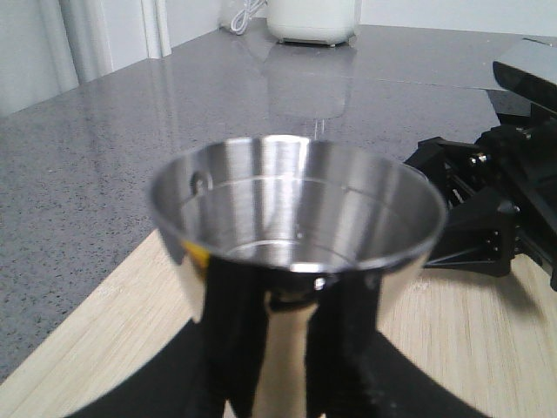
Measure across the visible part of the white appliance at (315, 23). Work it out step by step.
Actual size ~ 20.4 cm
Opposite edges: (267, 23), (358, 23)
Apparent size = 358 - 267 = 91 px
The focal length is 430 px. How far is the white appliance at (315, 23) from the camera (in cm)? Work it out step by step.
Depth = focal length * actual size / apparent size = 430 * 20.4 / 91 = 96.4 cm
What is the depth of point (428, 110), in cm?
62.9
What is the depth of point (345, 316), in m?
0.065
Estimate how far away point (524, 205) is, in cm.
25.2
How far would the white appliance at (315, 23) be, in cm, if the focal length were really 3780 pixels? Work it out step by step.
Depth = focal length * actual size / apparent size = 3780 * 20.4 / 91 = 847.4 cm
